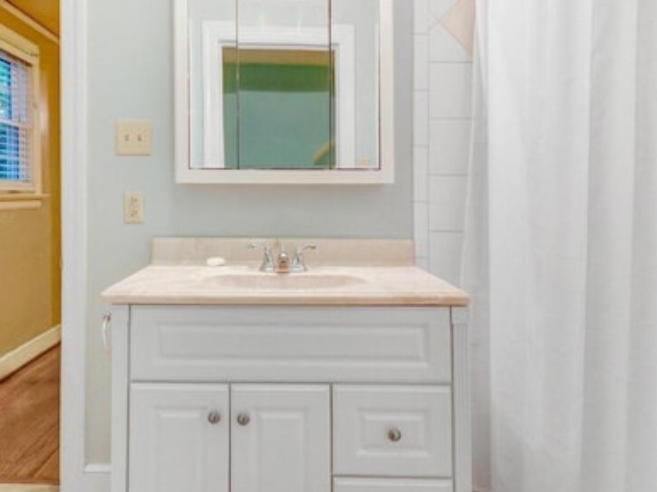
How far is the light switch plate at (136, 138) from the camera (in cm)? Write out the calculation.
Endpoints: (115, 138), (152, 138)
Actual span ~ 12.8 cm
Apparent span = 152 - 115 = 37 px
Focal length ~ 570 px
Distance from the camera = focal length * actual span / apparent span = 570 * 12.8 / 37 = 197.2 cm
